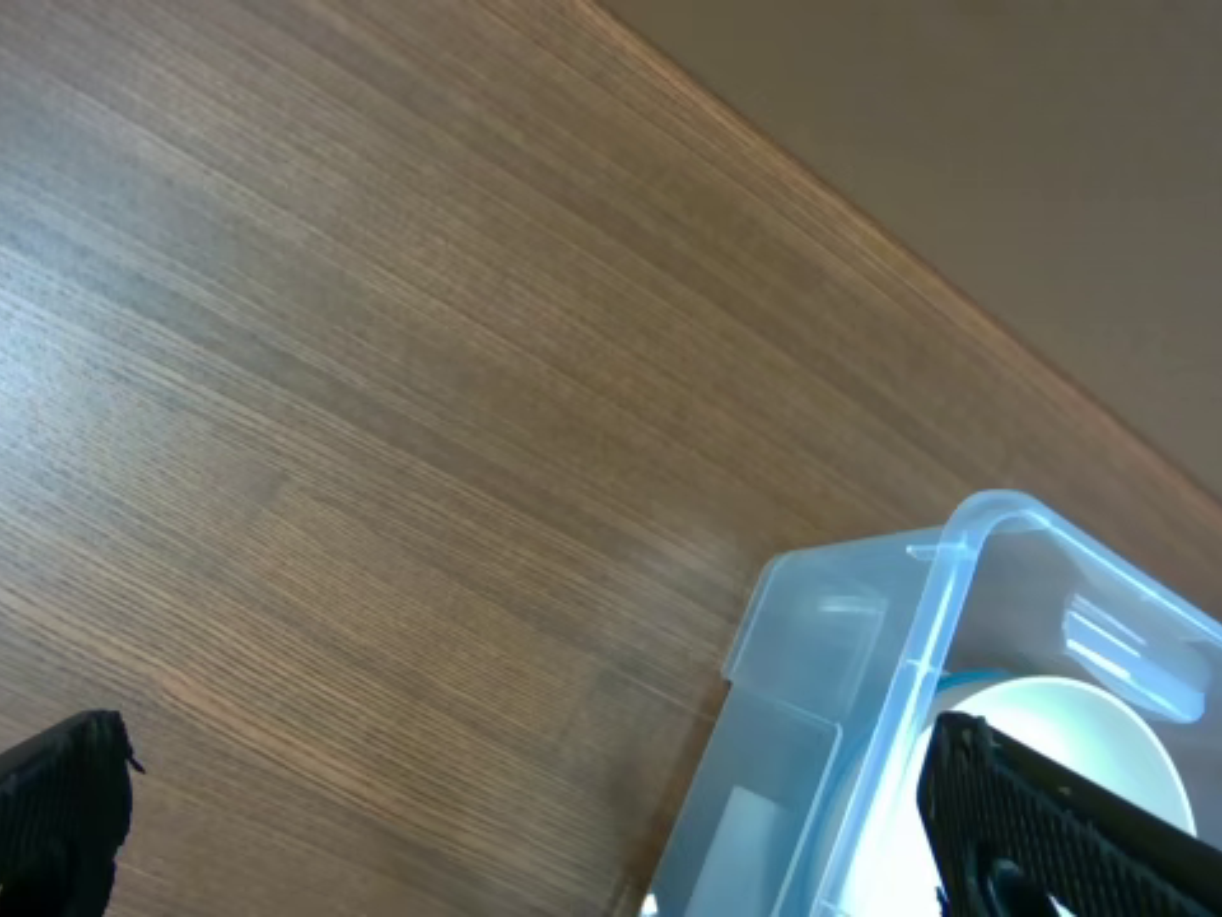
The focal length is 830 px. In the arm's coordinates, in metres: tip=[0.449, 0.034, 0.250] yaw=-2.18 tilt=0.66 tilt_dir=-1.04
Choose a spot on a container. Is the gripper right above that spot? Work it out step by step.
Container: at (996, 594)
Going straight down, the gripper lands at: (334, 623)
Gap right in the picture ≈ 0.256 m
Gap up in the picture ≈ 0.014 m
Picture right, in the arm's axes = (cos(yaw), sin(yaw)) = (cos(-2.18), sin(-2.18)) = (-0.572, -0.820)
Picture up, in the arm's axes = (-sin(yaw), cos(yaw)) = (0.820, -0.572)
Move = gap right · picture right + gap up · picture up = 0.256 · (-0.572, -0.820) + 0.014 · (0.820, -0.572) = (-0.135, -0.218) m
Target = tip + move = (0.449, 0.034) + (-0.135, -0.218) = (0.314, -0.184) m
Distance to move = √((-0.135)² + (-0.218)²) = 0.256 m
Lined up (within 0.02 m)? 0.256 ≥ 0.02, so no
